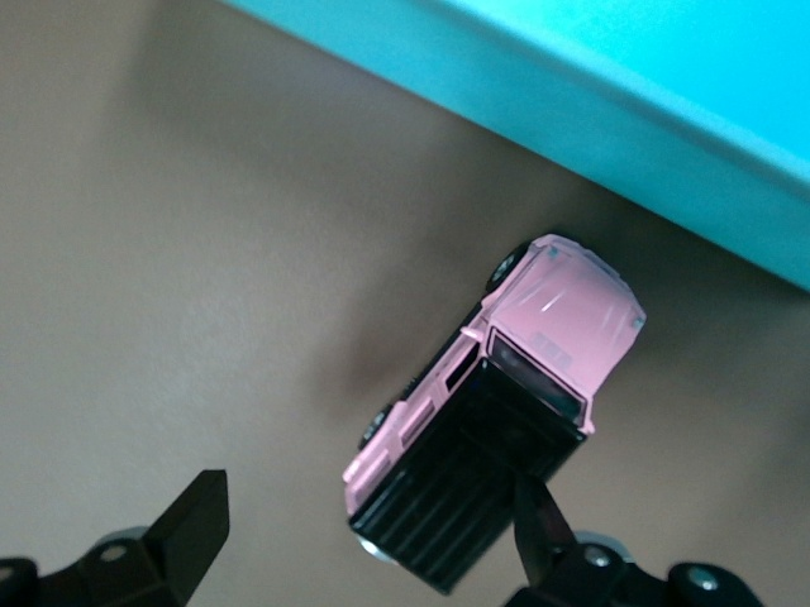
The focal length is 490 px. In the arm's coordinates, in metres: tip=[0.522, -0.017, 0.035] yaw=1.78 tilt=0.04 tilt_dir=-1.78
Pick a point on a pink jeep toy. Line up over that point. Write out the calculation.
Pink jeep toy: pixel (499, 407)
Going straight down, the gripper lands at: (375, 483)
Gap right in the picture ≈ 0.040 m
Gap up in the picture ≈ 0.028 m
Picture right, in the arm's axes = (cos(yaw), sin(yaw)) = (cos(1.78), sin(1.78)) = (-0.208, 0.978)
Picture up, in the arm's axes = (-sin(yaw), cos(yaw)) = (-0.978, -0.208)
Move = gap right × picture right + gap up × picture up = 0.040 × (-0.208, 0.978) + 0.028 × (-0.978, -0.208) = (-0.036, 0.033) m
New position = tip + move = (0.522, -0.017) + (-0.036, 0.033) = (0.486, 0.016) m
Distance to move = √((-0.036)² + 0.033²) = 0.049 m
Already lined up (within 0.02 m)? 0.049 ≥ 0.02, so no
